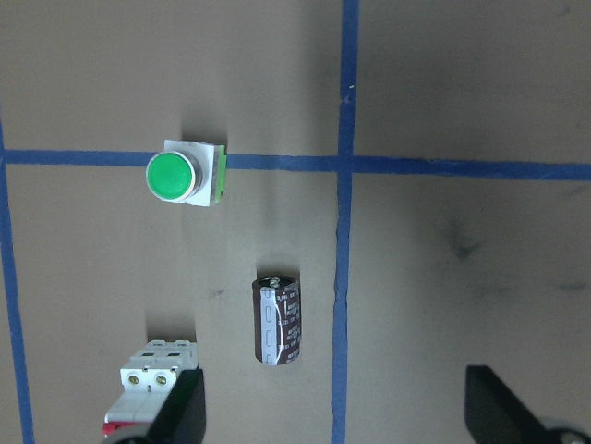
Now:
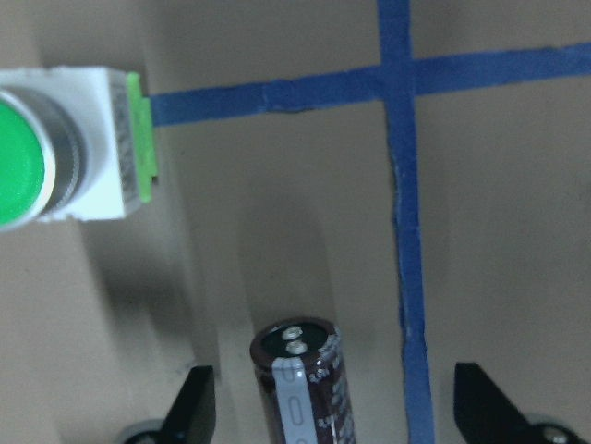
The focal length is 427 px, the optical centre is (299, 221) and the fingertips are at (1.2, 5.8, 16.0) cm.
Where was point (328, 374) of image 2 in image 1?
[287, 298]
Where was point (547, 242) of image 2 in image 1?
[417, 258]
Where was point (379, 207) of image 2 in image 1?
[329, 224]
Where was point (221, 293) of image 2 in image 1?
[243, 256]
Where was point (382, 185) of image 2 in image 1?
[332, 213]
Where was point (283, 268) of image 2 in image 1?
[276, 248]
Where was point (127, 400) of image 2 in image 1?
[184, 305]
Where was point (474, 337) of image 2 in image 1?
[373, 305]
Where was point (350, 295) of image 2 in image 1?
[309, 269]
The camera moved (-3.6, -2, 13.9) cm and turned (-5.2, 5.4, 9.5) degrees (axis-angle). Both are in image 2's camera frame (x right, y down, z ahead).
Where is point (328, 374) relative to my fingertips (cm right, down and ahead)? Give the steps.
Same point in image 1: (287, 298)
Lens distortion: small
Without the rotation = (287, 298) rotated by (5.2, -5.4, -9.5) degrees = (257, 263)
Parallax in y = 263 - 374 = -111 px
Pixels from centre = 263 - 221 = 42 px
Depth = (focal length * move down - pixels from centre * move ahead) / parallax = (427 * (-2) - 42 * 13.9) / (-111) = (-854 - 583.8) / (-111) = -1437.8 / (-111) = 13.0 cm
Right of the camera = (x - centre x) * depth / focal length = (328 - 299) * 13.0 / 427 = 0.9 cm
Down from the camera = (y - centre y) * depth / focal length = (374 - 221) * 13.0 / 427 = 4.7 cm
Offset = (right, down, depth) - fingertips = (0.9, 4.7, 13.0) - (1.2, 5.8, 16.0) = (-0.3, -1.1, -3.0) cm
Between the fingers? maybe
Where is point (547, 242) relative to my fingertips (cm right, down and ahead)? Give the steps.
Same point in image 1: (417, 258)
Lens distortion: small
Without the rotation = (417, 258) rotated by (5.2, -5.4, -9.5) degrees = (376, 203)
Parallax in x = 376 - 547 = -171 px
Pixels from centre = 376 - 299 = 77 px
Depth = (focal length * move right - pixels from centre * move ahead) / parallax = (427 * (-3.6) - 77 * 13.9) / (-171) = (-1537.2 - 1070.3) / (-171) = -2607.5 / (-171) = 15.2 cm
Right of the camera = (x - centre x) * depth / focal length = (547 - 299) * 15.2 / 427 = 8.8 cm
Down from the camera = (y - centre y) * depth / focal length = (242 - 221) * 15.2 / 427 = 0.7 cm
Offset = (right, down, depth) - fingertips = (8.8, 0.7, 15.2) - (1.2, 5.8, 16.0) = (7.6, -5.1, -0.8) cm
Between the fingers? no
